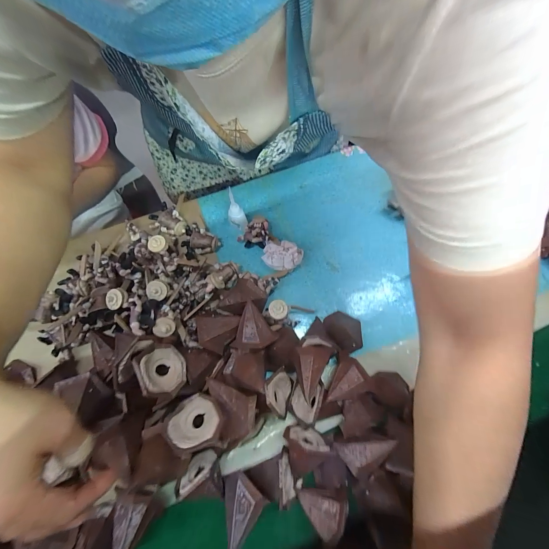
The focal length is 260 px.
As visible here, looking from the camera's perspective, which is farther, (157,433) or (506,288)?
(157,433)

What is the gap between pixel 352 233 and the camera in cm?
47.1

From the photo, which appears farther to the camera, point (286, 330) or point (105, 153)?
point (105, 153)

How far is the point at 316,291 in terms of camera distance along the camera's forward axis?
0.433m

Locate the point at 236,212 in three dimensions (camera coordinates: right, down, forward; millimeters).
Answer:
(-62, -101, 424)

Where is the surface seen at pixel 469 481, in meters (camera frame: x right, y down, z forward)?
(0.150, 0.160, 0.199)

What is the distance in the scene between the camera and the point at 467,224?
157mm

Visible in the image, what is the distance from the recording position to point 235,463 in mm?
353

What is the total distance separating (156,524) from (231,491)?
116 mm

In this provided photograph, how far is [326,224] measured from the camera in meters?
0.477

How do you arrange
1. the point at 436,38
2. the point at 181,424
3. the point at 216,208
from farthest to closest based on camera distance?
the point at 216,208 → the point at 181,424 → the point at 436,38

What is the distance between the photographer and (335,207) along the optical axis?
48.7 centimetres

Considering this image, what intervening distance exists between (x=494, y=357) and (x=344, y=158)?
0.443 meters

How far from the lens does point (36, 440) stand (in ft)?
0.559

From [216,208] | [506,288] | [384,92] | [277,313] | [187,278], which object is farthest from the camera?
[216,208]

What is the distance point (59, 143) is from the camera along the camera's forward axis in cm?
26.3

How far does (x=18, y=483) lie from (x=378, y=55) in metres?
0.327

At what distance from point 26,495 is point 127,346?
0.151 meters

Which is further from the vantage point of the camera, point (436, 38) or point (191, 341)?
point (191, 341)

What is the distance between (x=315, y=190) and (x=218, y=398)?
0.393 meters

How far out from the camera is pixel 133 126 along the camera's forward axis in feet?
2.489

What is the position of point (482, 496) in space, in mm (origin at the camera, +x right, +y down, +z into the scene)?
(156, 167, 194)

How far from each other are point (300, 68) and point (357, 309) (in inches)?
13.22
